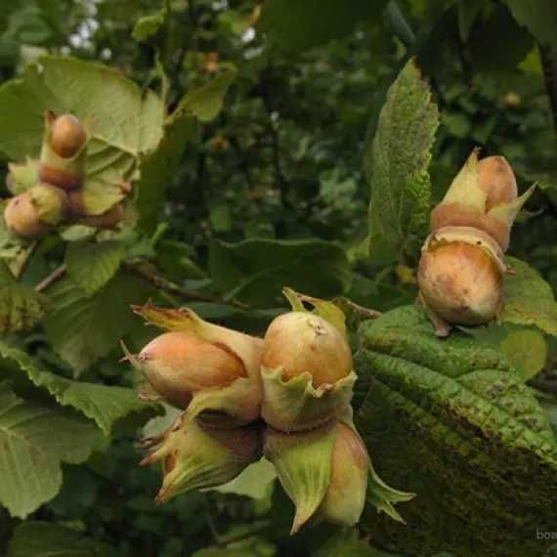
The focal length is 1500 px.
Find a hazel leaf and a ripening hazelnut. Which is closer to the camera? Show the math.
Hazel leaf: pixel (402, 165), depth: about 34.6 cm
Ripening hazelnut: pixel (202, 456), depth: about 29.9 cm
Comparison: 29.9 < 34.6
Answer: ripening hazelnut
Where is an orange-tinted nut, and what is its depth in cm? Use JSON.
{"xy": [307, 348], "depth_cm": 29.2}
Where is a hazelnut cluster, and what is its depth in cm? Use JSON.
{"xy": [260, 406], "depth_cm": 29.9}
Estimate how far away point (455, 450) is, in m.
0.308
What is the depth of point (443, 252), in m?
0.310
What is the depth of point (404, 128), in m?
0.348
